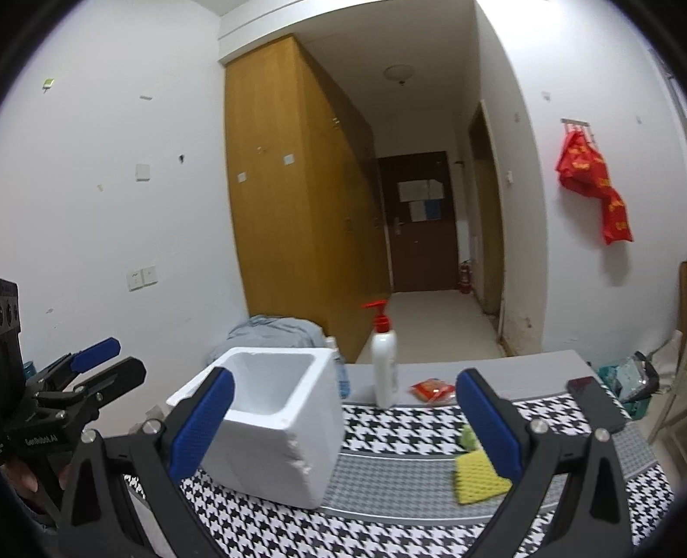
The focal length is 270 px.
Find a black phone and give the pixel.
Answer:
(596, 402)

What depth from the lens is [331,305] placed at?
1.719m

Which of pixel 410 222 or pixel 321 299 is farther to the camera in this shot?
pixel 410 222

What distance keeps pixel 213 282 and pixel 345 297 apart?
0.954 metres

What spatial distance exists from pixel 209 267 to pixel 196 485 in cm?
138.0

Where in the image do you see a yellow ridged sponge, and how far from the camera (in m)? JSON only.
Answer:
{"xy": [477, 478], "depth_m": 0.226}

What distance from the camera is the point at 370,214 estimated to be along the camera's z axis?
3007mm

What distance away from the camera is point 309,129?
1513mm

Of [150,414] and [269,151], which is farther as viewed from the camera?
[269,151]

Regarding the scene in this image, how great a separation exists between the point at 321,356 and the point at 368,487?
199 mm

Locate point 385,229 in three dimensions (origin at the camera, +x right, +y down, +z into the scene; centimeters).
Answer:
(61.9, -73.4, 389.7)

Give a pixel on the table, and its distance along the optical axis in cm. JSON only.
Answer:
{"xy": [509, 367], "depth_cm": 48.2}

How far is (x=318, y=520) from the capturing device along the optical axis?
0.225 metres

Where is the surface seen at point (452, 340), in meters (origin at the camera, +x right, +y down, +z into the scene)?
(0.989, 0.549, 2.237)

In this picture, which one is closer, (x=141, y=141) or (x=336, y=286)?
(x=141, y=141)

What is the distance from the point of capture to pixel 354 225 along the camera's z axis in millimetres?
2331

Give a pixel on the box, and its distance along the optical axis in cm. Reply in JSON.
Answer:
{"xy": [266, 432], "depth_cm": 21.6}

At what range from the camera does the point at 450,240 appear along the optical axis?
3.639 meters

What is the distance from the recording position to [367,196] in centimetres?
295.1

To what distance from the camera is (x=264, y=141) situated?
58.02 inches

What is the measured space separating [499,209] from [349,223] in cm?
155.5

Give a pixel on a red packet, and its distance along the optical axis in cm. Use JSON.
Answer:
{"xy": [432, 391], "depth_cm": 43.8}
